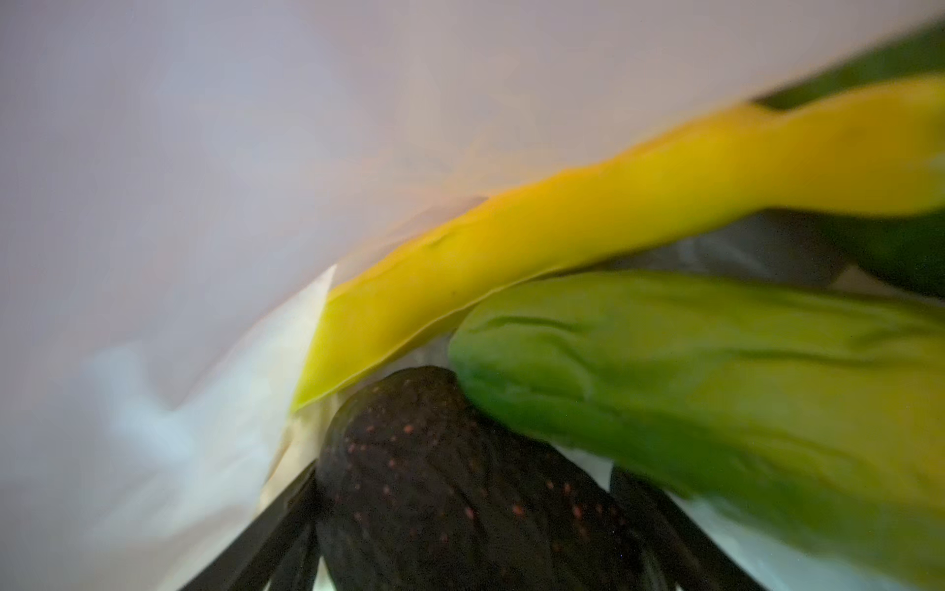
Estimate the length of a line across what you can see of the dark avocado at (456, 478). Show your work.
True size: about 6.3 cm
Edge pixels: (318, 478), (591, 478)
Size in the image = 591 - 318 = 273 px
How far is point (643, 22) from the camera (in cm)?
10.4
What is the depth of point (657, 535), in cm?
6.4
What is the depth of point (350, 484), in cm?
7.2
